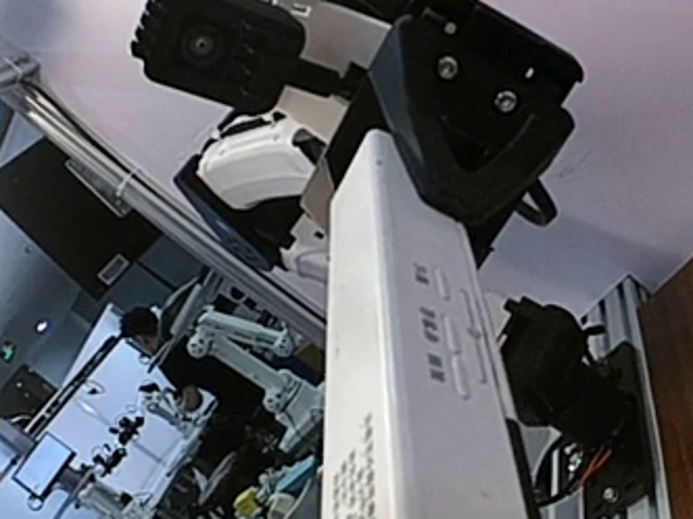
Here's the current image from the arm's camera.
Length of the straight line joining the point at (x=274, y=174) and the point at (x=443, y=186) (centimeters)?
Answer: Around 33.5 centimeters.
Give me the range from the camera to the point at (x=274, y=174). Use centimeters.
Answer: Around 49.0 centimeters.
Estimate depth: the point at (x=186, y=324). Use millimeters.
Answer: Around 965 millimeters.
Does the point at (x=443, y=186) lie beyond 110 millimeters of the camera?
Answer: Yes.
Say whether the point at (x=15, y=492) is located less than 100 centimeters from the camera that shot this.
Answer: No.
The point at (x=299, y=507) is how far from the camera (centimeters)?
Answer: Around 191.0 centimeters.
